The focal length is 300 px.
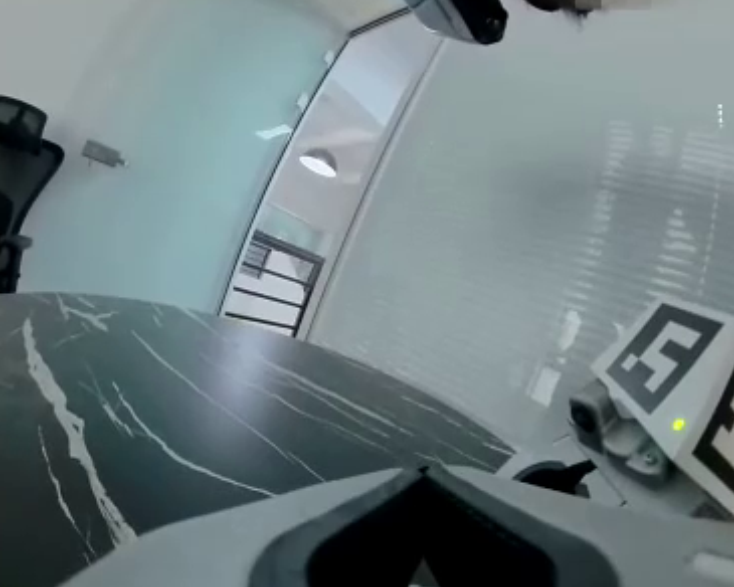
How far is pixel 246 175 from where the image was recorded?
63.69 inches

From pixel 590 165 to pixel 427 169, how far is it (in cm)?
44.7

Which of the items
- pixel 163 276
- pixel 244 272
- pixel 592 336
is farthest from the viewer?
pixel 244 272

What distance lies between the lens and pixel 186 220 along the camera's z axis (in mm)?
1480

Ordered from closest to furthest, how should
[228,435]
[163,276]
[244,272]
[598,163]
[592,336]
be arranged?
[228,435]
[592,336]
[598,163]
[163,276]
[244,272]

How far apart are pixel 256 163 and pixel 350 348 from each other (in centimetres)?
129.6

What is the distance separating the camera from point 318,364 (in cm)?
55.1

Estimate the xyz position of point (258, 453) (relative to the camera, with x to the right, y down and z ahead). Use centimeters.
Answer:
(-10.1, 13.8, 24.7)

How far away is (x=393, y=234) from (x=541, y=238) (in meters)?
0.419

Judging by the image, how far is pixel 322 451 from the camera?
0.927ft

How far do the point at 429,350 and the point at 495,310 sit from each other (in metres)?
0.184

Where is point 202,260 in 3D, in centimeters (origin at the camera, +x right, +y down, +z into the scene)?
(-88.2, -18.7, 158.3)

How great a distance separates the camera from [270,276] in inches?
85.24

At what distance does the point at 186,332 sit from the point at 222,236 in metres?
1.314

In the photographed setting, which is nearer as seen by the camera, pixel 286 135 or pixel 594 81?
pixel 594 81

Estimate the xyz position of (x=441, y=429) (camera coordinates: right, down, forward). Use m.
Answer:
(0.112, 0.212, 0.433)

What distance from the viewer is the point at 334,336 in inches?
36.17

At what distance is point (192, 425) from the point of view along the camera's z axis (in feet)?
0.818

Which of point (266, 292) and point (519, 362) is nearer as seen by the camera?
point (519, 362)

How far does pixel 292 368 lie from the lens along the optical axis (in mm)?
483

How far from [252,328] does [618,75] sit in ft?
3.479

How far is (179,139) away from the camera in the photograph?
4.435 feet
